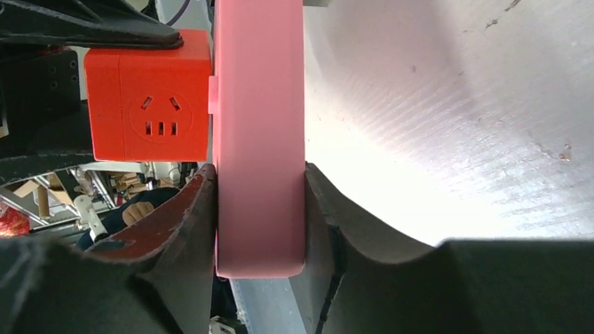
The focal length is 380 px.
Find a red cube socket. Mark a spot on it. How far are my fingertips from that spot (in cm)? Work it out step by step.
Where the fingertips would meet: pixel (262, 170), depth ≈ 14.9 cm
Red cube socket: pixel (146, 83), depth ≈ 18.0 cm
Forward = object depth − fingertip depth = 18.0 − 14.9 = 3.1 cm
Right of the fingertips ≈ -5.5 cm
Down from the fingertips ≈ -3.7 cm
Total distance = √(forward² + right² + down²) = √(3.1² + (-5.5)² + (-3.7)²) = 7.3 cm
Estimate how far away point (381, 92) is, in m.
0.206
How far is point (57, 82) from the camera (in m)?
0.236
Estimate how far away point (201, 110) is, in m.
0.189
